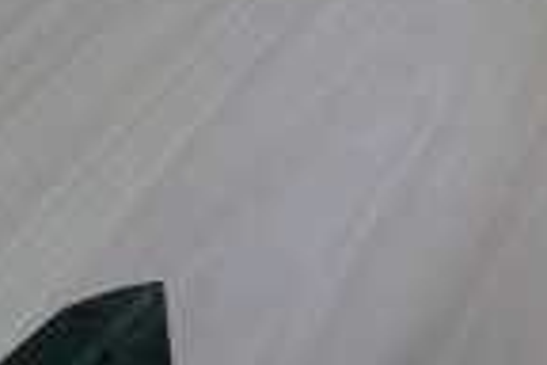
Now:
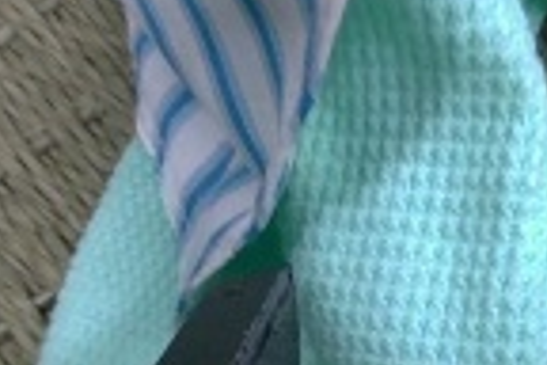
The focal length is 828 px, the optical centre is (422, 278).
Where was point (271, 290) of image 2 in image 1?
on the gripper
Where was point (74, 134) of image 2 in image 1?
out of view
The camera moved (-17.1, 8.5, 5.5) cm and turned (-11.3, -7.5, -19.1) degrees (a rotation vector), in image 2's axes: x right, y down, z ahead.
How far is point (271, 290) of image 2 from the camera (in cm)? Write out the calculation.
Match in image 1: it moves with the camera, so can't triangulate
Depth ≈ 9.5 cm
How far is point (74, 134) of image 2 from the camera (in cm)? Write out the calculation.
Match in image 1: out of view, so can't triangulate
Depth ≈ 15.7 cm
